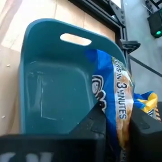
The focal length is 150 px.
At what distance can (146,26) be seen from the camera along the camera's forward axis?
274.6cm

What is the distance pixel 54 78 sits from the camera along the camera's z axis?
0.735ft

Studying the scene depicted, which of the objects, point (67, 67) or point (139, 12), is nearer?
point (67, 67)

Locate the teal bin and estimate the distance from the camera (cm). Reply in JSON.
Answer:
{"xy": [49, 90], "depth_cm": 21.4}

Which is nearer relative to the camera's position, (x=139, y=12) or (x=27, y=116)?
(x=27, y=116)

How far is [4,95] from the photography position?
0.180 metres

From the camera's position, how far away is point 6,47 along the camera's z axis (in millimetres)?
198

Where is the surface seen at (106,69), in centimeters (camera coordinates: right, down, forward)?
(1.6, -0.7, 8.8)

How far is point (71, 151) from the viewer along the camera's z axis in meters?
0.036

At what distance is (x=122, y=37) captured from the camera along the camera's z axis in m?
0.361

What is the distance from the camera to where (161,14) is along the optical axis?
2651 millimetres

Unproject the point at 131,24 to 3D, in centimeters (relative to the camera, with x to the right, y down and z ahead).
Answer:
(86.5, -94.7, 239.3)

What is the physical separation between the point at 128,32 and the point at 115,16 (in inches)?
81.93

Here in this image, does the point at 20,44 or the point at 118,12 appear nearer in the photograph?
the point at 20,44

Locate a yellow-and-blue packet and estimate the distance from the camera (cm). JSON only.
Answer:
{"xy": [121, 101], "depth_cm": 7.6}

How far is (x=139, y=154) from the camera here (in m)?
0.058

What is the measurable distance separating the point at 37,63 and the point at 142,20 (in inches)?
119.35

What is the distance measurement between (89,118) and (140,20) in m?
3.047
